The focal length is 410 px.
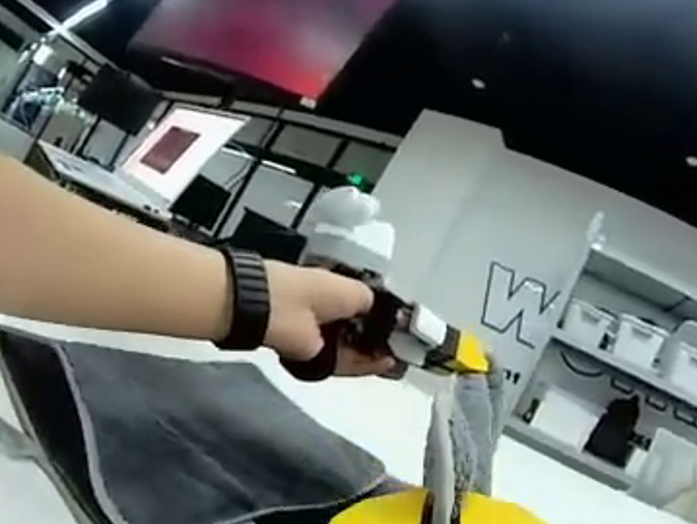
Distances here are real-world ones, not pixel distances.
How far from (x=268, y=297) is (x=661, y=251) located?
3129 millimetres

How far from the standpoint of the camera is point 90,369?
0.284 meters

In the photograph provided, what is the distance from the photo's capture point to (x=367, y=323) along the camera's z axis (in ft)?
1.002

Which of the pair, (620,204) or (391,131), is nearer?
(620,204)

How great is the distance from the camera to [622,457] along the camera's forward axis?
183.5 cm

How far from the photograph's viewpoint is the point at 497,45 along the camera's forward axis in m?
2.292

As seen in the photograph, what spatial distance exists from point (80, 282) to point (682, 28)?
2.394 m

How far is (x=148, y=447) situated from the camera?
0.221 metres

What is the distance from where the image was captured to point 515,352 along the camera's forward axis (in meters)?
2.626

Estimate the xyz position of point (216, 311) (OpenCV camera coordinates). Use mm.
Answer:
(-76, 26, 227)

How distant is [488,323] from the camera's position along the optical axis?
2760 mm

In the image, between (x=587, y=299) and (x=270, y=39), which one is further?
(x=587, y=299)

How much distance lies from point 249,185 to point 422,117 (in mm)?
2291

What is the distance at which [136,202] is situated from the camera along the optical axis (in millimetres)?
667

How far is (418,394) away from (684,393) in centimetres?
165.1

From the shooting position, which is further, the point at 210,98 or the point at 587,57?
the point at 210,98

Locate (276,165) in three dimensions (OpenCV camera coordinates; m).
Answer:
(-0.848, -1.103, 4.608)

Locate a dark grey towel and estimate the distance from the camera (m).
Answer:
[195,453], 0.242 m
